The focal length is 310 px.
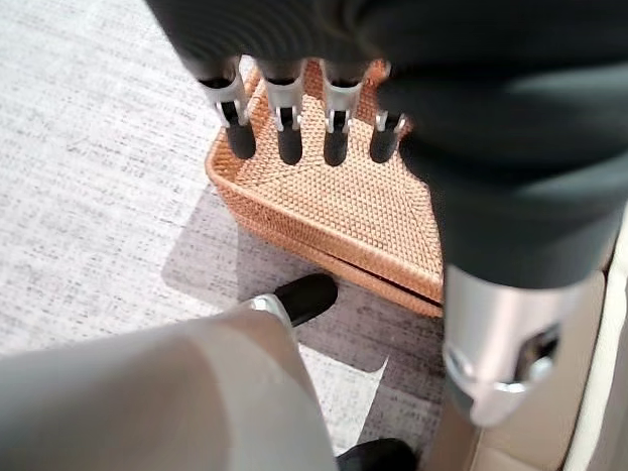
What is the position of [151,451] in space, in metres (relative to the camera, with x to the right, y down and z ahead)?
(-0.059, 0.078, 0.111)

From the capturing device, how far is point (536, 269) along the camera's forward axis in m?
0.06

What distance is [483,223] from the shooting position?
0.06m

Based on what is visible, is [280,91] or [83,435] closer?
[83,435]

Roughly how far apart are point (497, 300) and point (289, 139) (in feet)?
0.42

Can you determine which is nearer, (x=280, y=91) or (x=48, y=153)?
(x=280, y=91)

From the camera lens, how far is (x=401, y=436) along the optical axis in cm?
49.9

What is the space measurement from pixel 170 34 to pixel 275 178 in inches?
15.63

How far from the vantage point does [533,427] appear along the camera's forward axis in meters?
0.29

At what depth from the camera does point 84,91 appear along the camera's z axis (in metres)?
0.62

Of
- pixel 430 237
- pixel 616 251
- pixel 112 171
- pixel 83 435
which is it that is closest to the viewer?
pixel 83 435

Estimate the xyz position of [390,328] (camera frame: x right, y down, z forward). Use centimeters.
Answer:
(13.6, 16.5, 54.4)

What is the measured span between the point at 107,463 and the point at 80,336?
0.54 meters

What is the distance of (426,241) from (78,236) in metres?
0.59

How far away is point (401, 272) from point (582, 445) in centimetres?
23.2

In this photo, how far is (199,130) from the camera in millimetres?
613

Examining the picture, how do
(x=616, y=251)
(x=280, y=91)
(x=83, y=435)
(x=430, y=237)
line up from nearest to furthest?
(x=83, y=435), (x=280, y=91), (x=616, y=251), (x=430, y=237)

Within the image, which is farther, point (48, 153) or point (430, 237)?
point (48, 153)

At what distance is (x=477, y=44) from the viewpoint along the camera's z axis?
5.0 cm

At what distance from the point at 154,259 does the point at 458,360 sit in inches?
22.90

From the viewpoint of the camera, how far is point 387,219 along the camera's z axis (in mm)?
466

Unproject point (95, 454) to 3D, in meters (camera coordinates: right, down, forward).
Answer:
(-0.070, 0.070, 0.098)

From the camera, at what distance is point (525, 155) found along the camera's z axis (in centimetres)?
5.4
